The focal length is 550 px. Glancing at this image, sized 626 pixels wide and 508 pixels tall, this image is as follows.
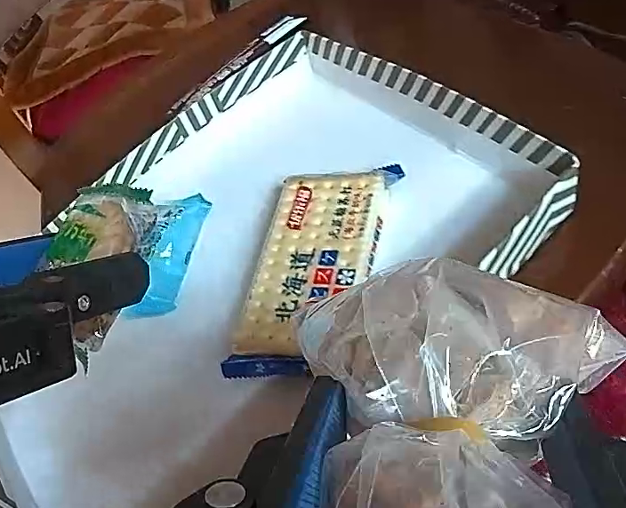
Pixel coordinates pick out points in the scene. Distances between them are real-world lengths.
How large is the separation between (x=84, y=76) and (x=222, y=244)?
644 mm

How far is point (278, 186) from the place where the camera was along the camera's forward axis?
32.5 centimetres

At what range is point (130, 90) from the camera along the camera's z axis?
1.517 ft

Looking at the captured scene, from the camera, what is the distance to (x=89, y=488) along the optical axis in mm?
250

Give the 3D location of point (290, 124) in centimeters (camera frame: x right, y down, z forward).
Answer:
(-1.7, -8.4, 35.4)

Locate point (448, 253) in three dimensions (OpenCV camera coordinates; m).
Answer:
(0.066, 0.000, 0.262)

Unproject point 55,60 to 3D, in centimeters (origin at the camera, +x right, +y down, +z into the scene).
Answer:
(-46.6, -32.5, 84.1)

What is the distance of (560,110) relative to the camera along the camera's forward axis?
0.299m

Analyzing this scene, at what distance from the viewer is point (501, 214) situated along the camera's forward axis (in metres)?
0.265

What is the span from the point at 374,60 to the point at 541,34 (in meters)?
0.134

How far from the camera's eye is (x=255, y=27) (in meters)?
0.458

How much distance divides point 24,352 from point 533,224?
20.2cm

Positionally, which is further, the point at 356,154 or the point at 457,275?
the point at 356,154

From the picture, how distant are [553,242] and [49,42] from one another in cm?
98.7

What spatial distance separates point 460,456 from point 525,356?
1.08 inches

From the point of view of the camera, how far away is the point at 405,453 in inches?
3.76

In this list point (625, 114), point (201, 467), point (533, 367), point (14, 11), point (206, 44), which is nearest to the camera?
point (533, 367)

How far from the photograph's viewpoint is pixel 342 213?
0.896 feet

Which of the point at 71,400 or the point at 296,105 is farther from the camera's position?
the point at 296,105

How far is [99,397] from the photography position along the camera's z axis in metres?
0.279

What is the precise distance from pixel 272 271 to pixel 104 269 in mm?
103

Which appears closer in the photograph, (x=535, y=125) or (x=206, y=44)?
(x=535, y=125)

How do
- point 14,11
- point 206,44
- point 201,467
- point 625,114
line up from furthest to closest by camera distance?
point 206,44 > point 14,11 > point 625,114 > point 201,467
